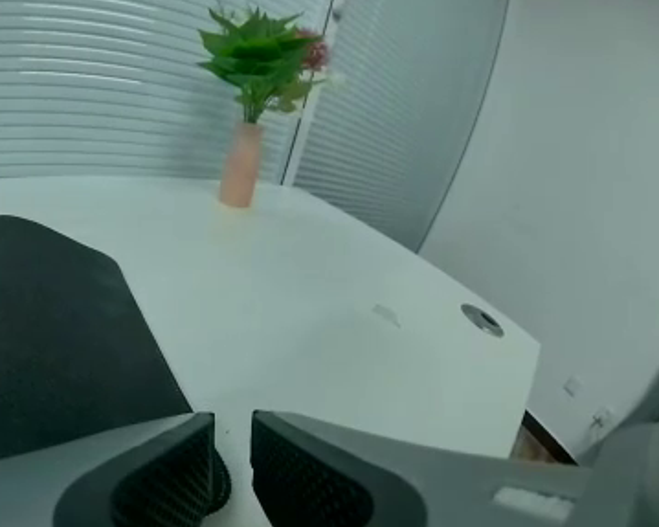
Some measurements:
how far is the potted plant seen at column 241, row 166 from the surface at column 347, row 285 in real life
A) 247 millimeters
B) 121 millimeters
A
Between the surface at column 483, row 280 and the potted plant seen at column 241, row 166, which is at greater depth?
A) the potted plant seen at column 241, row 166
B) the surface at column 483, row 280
B
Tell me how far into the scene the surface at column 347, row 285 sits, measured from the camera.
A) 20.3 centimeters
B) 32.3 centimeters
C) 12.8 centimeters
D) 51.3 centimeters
B
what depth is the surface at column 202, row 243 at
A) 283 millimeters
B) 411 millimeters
A
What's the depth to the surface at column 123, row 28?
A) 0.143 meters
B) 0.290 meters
B
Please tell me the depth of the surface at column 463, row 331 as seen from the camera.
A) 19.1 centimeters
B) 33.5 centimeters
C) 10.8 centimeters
B
